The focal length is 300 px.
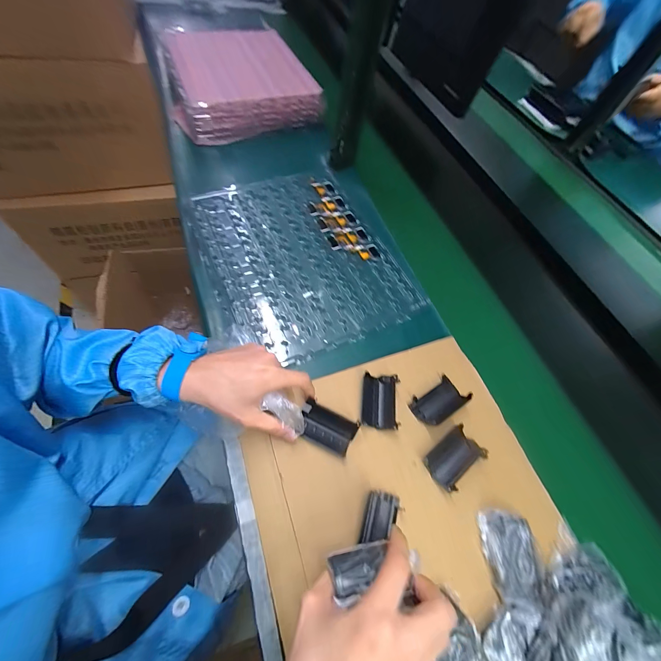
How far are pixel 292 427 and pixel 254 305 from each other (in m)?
0.20

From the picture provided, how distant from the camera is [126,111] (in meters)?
0.65

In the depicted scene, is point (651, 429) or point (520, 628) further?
point (651, 429)

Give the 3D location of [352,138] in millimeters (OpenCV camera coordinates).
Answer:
(44, -375, 578)

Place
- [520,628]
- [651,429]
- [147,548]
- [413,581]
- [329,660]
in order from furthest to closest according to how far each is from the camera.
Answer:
[651,429]
[147,548]
[520,628]
[413,581]
[329,660]

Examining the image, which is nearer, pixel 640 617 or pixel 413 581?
pixel 413 581

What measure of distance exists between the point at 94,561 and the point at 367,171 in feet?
2.50

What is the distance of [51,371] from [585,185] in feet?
4.14

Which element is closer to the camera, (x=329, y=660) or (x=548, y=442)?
(x=329, y=660)

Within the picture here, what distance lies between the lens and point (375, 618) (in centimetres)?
20.4

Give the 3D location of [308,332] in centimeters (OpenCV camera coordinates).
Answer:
(-3.3, 0.3, 43.8)

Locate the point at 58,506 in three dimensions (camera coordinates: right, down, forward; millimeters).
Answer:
(-247, 159, 268)

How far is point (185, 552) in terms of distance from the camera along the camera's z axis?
0.40 meters

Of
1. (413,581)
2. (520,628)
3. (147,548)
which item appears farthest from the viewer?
(147,548)

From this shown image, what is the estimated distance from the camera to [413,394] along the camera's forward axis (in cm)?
39.5

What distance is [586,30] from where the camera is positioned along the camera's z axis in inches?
34.57

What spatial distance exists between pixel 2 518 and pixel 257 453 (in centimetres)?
21.0

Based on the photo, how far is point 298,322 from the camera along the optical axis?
443mm

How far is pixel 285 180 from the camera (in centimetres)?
58.4

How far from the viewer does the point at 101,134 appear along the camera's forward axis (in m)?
0.67

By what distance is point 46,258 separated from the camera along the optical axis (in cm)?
84.2

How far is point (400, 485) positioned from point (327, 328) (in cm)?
22.7

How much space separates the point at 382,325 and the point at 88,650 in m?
0.49
